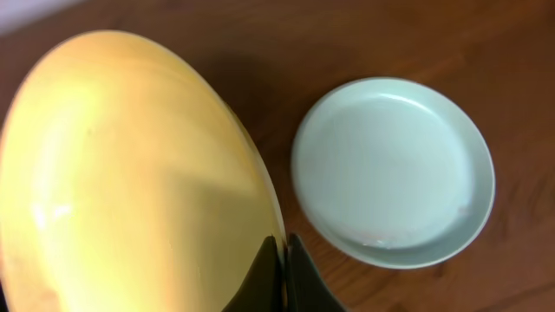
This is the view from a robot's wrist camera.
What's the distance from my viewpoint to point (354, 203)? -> about 0.279 metres
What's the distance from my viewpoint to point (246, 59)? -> about 0.350 metres
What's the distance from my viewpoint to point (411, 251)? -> about 0.260 metres
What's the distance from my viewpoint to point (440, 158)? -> about 0.289 metres
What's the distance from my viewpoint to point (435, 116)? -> about 0.301 metres
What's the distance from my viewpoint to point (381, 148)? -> about 0.296 metres
